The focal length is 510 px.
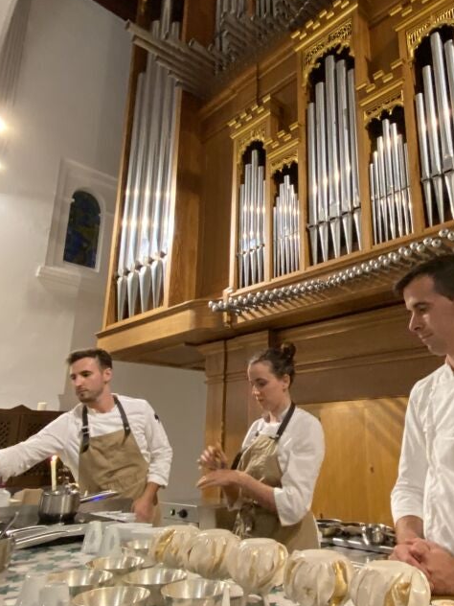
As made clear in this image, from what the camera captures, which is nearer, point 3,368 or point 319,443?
point 319,443

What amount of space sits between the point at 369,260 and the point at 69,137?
5.46 meters

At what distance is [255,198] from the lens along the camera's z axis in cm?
418

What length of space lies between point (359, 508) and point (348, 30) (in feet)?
11.5

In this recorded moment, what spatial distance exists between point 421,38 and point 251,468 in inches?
115

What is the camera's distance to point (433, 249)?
103 inches

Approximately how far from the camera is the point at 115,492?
311 centimetres

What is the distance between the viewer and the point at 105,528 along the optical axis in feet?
5.79

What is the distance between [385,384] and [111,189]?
5327mm

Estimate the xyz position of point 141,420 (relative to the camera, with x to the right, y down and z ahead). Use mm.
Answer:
(-548, 767, 3421)

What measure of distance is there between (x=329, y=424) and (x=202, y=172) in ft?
9.26

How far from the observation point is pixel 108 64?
7.81 meters

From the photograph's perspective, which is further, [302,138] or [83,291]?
[83,291]

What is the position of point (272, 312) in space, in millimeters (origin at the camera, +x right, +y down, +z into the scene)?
(336, 64, 3638)

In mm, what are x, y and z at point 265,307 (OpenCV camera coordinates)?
(291, 29, 3677)

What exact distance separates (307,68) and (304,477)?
3.22 metres

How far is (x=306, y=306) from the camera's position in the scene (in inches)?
134

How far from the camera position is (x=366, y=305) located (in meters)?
3.31

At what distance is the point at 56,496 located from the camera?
2.37m

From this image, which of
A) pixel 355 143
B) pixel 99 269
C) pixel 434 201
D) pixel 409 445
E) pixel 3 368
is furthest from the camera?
pixel 99 269

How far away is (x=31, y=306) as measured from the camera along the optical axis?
6316mm

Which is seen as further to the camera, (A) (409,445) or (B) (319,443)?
(B) (319,443)

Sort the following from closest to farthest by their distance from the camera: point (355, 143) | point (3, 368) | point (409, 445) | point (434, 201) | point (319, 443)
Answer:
1. point (409, 445)
2. point (319, 443)
3. point (434, 201)
4. point (355, 143)
5. point (3, 368)
